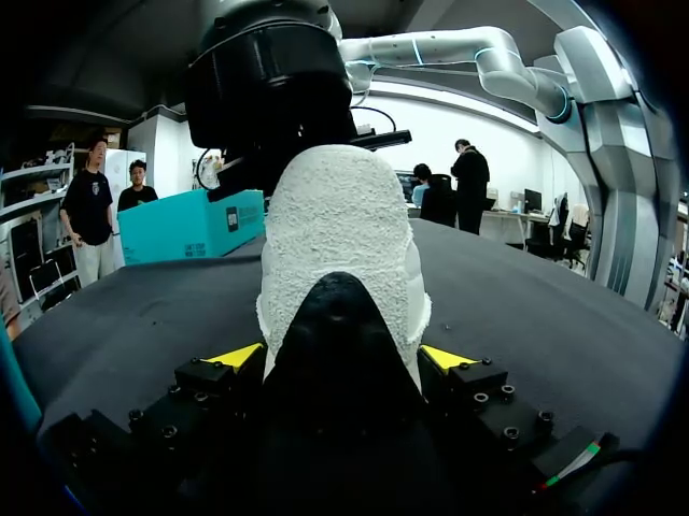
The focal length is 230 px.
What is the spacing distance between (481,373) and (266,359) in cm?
9.3

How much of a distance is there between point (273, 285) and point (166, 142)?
4105 millimetres

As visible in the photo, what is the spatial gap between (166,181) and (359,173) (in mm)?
3923

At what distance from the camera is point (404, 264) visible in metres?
0.088

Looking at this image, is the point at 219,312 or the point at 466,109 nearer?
the point at 219,312

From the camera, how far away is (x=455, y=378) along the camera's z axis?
6.5 centimetres

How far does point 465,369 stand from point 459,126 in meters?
4.023

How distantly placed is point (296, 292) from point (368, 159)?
0.207ft

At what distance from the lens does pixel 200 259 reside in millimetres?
365

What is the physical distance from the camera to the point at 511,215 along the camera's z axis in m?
2.785

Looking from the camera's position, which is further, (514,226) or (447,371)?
(514,226)

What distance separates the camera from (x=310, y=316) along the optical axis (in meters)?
0.077

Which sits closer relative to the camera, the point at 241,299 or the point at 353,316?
the point at 353,316

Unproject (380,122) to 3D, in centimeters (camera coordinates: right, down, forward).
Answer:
(55.1, -207.6, 283.6)

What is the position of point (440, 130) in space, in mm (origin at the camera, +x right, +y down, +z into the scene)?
(1525, -2074, 2865)

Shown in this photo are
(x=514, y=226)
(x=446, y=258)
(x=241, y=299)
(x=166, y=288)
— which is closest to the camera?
(x=241, y=299)

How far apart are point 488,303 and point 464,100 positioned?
3714 millimetres

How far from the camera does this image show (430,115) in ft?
9.194

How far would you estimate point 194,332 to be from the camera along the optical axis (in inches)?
6.21

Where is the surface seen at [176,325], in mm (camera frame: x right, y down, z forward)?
(-156, 58, 165)

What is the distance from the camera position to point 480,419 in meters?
0.045

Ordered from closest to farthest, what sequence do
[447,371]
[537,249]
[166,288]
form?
[447,371] → [166,288] → [537,249]

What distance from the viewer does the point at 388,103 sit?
275.5 cm
